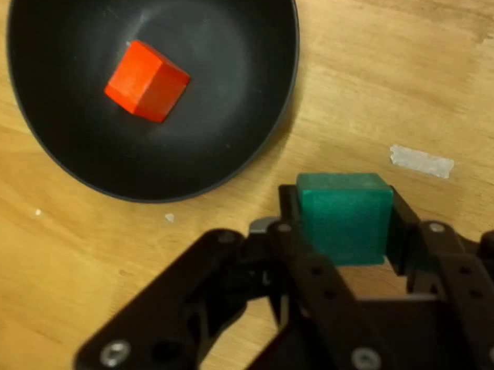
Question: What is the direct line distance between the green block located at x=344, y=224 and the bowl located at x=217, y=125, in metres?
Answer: They're about 0.147 m apart.

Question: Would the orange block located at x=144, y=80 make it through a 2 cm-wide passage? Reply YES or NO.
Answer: NO

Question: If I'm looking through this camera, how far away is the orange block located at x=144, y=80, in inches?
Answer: Looks like 9.2 in.

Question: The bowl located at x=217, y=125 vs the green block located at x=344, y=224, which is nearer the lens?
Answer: The nearer one is the green block.

